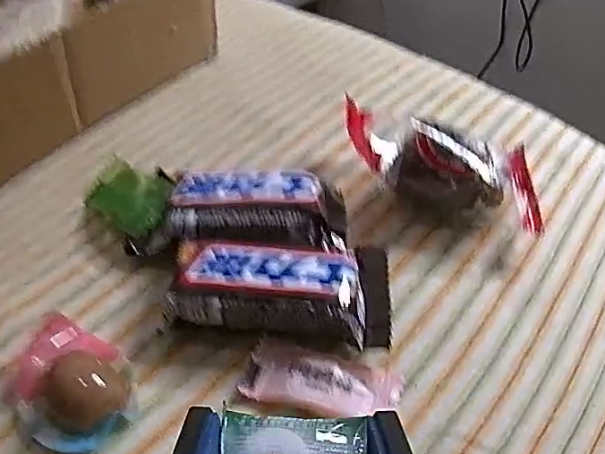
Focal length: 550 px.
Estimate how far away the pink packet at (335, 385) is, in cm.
17.8
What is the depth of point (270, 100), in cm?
27.1
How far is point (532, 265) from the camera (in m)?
0.20
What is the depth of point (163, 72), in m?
0.28
